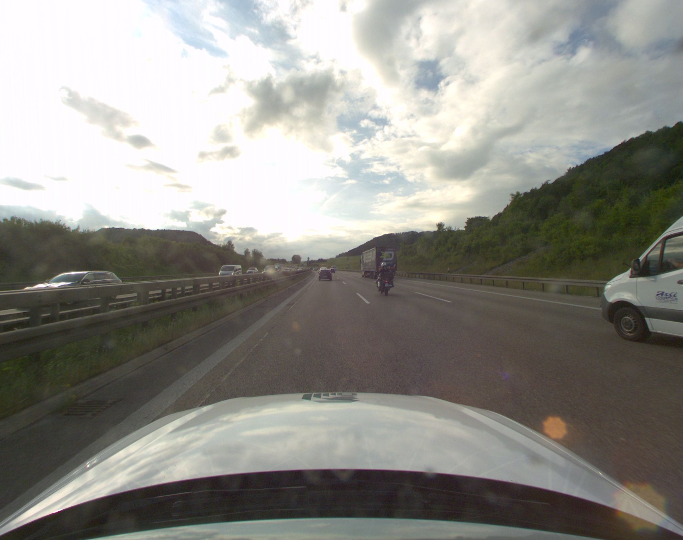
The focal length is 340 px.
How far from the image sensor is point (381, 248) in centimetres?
4071

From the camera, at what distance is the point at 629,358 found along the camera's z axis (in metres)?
5.57

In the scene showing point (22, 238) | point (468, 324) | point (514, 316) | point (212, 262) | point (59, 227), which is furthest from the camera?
point (212, 262)

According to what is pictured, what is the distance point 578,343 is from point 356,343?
4.17m

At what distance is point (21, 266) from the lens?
2698cm

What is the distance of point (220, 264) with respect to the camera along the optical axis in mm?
76246

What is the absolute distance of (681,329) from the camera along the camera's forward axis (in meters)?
6.00

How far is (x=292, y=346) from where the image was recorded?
6546 millimetres

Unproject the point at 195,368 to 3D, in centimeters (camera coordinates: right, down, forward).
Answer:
(-228, 151, 514)

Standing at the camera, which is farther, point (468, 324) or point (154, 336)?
point (468, 324)

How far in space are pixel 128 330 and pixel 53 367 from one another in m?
2.27

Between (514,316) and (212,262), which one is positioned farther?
(212,262)

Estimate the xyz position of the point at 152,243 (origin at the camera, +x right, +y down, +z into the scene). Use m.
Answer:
(-32.03, -4.39, 55.47)

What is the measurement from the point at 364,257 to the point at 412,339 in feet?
158

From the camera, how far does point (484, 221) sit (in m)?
58.4

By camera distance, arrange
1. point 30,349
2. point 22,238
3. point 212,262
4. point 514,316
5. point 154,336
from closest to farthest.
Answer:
point 30,349 → point 154,336 → point 514,316 → point 22,238 → point 212,262

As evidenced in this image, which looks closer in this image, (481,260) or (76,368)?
(76,368)

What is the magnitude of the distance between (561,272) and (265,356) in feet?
85.8

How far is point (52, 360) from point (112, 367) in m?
0.84

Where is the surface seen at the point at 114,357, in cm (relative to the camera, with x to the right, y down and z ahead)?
(-355, 135, 510)

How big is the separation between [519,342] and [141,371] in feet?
22.1

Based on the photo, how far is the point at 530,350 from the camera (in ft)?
20.1

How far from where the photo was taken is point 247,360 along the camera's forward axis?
5558 mm
